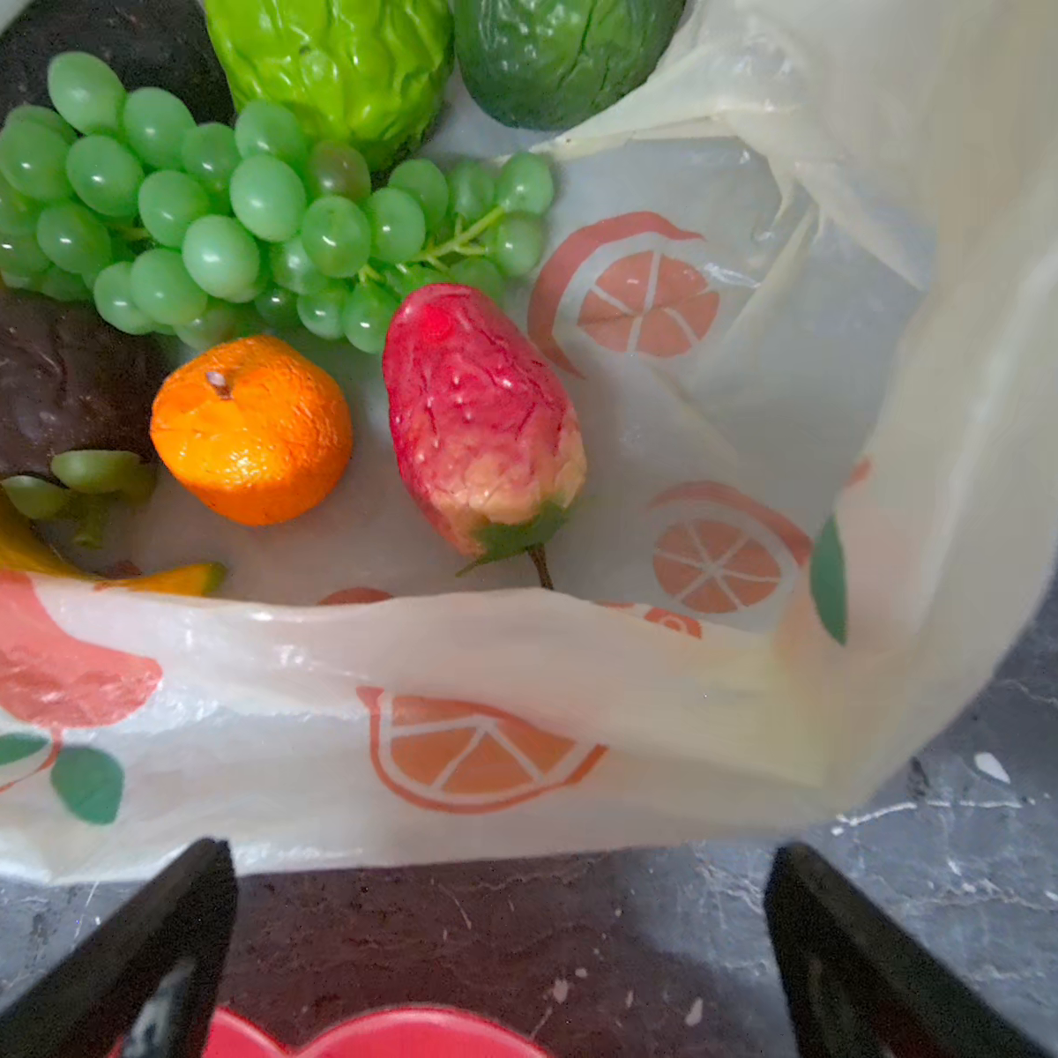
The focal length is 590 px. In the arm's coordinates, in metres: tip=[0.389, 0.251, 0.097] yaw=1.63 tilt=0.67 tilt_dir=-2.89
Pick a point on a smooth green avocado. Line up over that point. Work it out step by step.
Smooth green avocado: at (555, 55)
Going straight down, the gripper lands at: (541, 766)
Gap right in the image ≈ 0.010 m
Gap up in the image ≈ 0.190 m
Image right, in the arm's axes = (cos(yaw), sin(yaw)) = (cos(1.63), sin(1.63)) = (-0.059, 0.998)
Image up, in the arm's axes = (-sin(yaw), cos(yaw)) = (-0.998, -0.059)
Move = gap right * image right + gap up * image up = 0.010 * (-0.059, 0.998) + 0.190 * (-0.998, -0.059) = (-0.190, -0.001) m
New position = tip + move = (0.389, 0.251) + (-0.190, -0.001) = (0.199, 0.250) m
Distance to move = sqrt((-0.190)^2 + (-0.001)^2) = 0.190 m
Lined up before moving (within 0.02 m)? 0.190 >= 0.02, so no
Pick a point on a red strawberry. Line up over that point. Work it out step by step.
Red strawberry: at (480, 412)
Going straight down, the gripper lands at: (541, 766)
Gap right in the image ≈ -0.010 m
Gap up in the image ≈ 0.087 m
Image right, in the arm's axes = (cos(yaw), sin(yaw)) = (cos(1.63), sin(1.63)) = (-0.059, 0.998)
Image up, in the arm's axes = (-sin(yaw), cos(yaw)) = (-0.998, -0.059)
Move = gap right * image right + gap up * image up = -0.010 * (-0.059, 0.998) + 0.087 * (-0.998, -0.059) = (-0.086, -0.015) m
New position = tip + move = (0.389, 0.251) + (-0.086, -0.015) = (0.303, 0.236) m
Distance to move = sqrt((-0.086)^2 + (-0.015)^2) = 0.087 m
Lined up before moving (within 0.02 m)? 0.087 >= 0.02, so no
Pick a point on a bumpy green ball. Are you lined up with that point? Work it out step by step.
Bumpy green ball: at (334, 63)
Going straight down, the gripper lands at: (541, 766)
Gap right in the image ≈ -0.049 m
Gap up in the image ≈ 0.181 m
Image right, in the arm's axes = (cos(yaw), sin(yaw)) = (cos(1.63), sin(1.63)) = (-0.059, 0.998)
Image up, in the arm's axes = (-sin(yaw), cos(yaw)) = (-0.998, -0.059)
Move = gap right * image right + gap up * image up = -0.049 * (-0.059, 0.998) + 0.181 * (-0.998, -0.059) = (-0.178, -0.060) m
New position = tip + move = (0.389, 0.251) + (-0.178, -0.060) = (0.211, 0.191) m
Distance to move = sqrt((-0.178)^2 + (-0.060)^2) = 0.188 m
Lined up (within 0.02 m)? 0.188 >= 0.02, so no
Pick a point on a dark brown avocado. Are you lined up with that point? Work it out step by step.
Dark brown avocado: at (30, 385)
Going straight down, the gripper lands at: (541, 766)
Gap right in the image ≈ -0.136 m
Gap up in the image ≈ 0.100 m
Image right, in the arm's axes = (cos(yaw), sin(yaw)) = (cos(1.63), sin(1.63)) = (-0.059, 0.998)
Image up, in the arm's axes = (-sin(yaw), cos(yaw)) = (-0.998, -0.059)
Move = gap right * image right + gap up * image up = -0.136 * (-0.059, 0.998) + 0.100 * (-0.998, -0.059) = (-0.092, -0.142) m
New position = tip + move = (0.389, 0.251) + (-0.092, -0.142) = (0.297, 0.109) m
Distance to move = sqrt((-0.092)^2 + (-0.142)^2) = 0.169 m
Lined up (within 0.02 m)? 0.169 >= 0.02, so no
